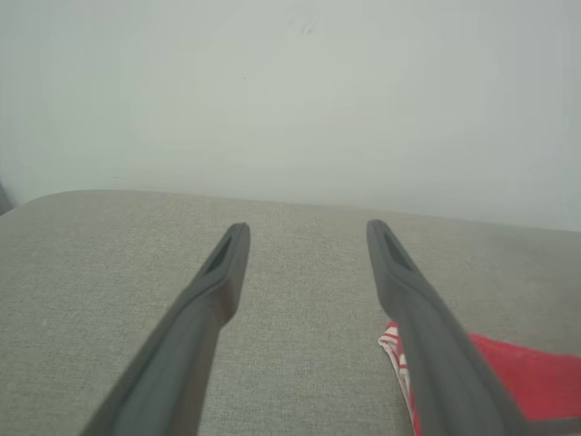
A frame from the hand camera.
Determine the distance from the spot at (247,35) to the spot at (577,326). (Unit: mm) About 635 mm, straight-line.
Compared to the spot at (322,368), how much farther from the lens is the spot at (247,35)? (Unit: mm) It's 281 mm farther away.
How far away from the viewer does the spot at (577,326) sit? (Unit: mm) It's roughly 283 mm from the lens.
what is distance between the spot at (165,215) and the spot at (91,215)
(Unit: mm) Approximately 97 mm.
